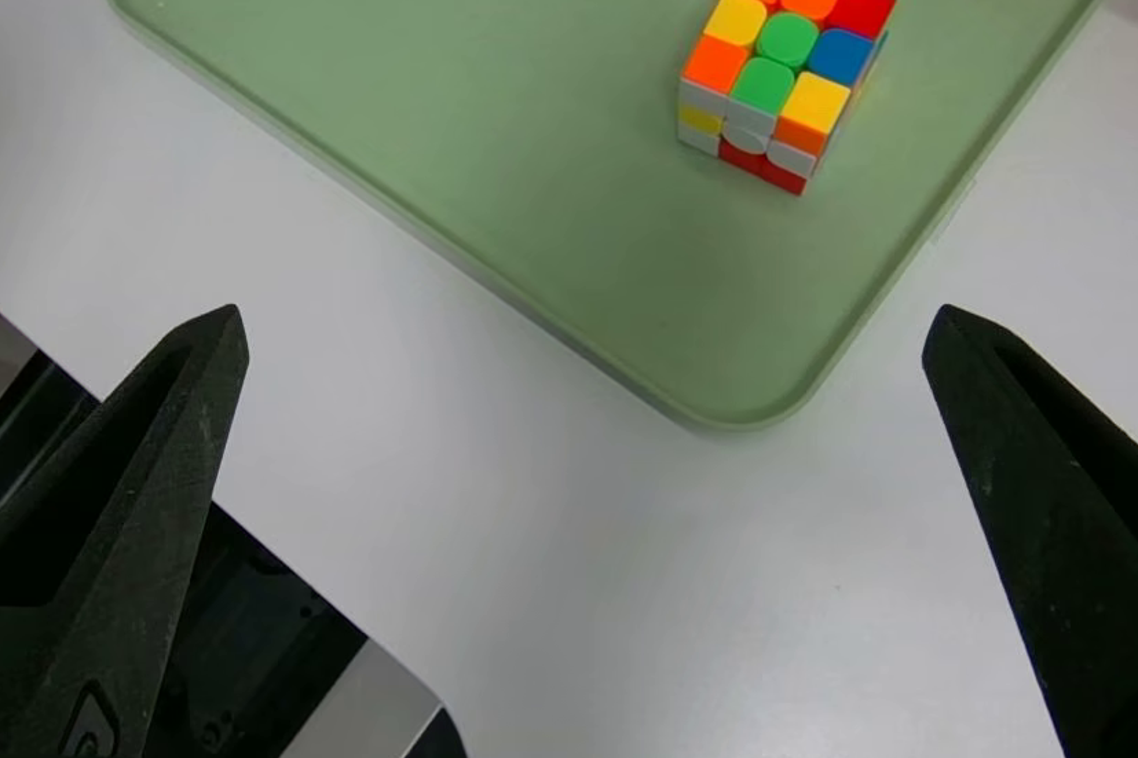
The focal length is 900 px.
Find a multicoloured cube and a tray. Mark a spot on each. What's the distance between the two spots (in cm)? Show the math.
Multicoloured cube: pixel (789, 43), depth ≈ 30.5 cm
Tray: pixel (446, 19), depth ≈ 39.3 cm
Gap across the image ≈ 13.0 cm
Depth gap = 39.3 - 30.5 = 8.8 cm
Distance = √(gap across the image² + depth gap²) = √(13.0² + 8.8²) = 15.7 cm
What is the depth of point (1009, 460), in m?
0.099
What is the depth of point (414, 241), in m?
0.380
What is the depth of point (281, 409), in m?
0.378
